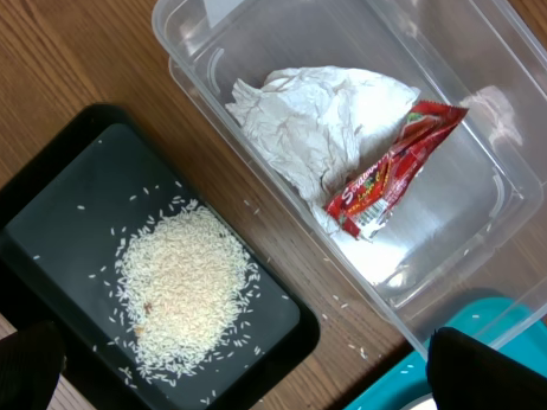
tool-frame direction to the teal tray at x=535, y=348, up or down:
Down.
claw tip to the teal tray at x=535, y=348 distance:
39 cm.
